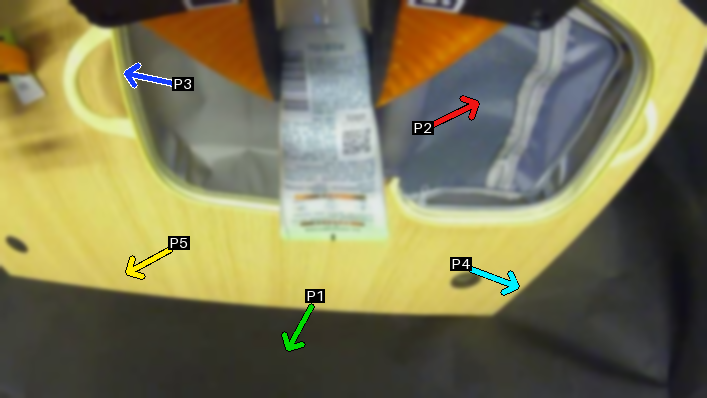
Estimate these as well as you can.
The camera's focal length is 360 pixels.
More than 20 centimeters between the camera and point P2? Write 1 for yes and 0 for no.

1

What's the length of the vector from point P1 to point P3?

51.7 centimeters.

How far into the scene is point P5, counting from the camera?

51.2 centimeters.

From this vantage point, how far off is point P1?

53.1 centimeters.

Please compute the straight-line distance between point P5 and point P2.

59.9 centimeters.

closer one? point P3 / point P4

Point P3.

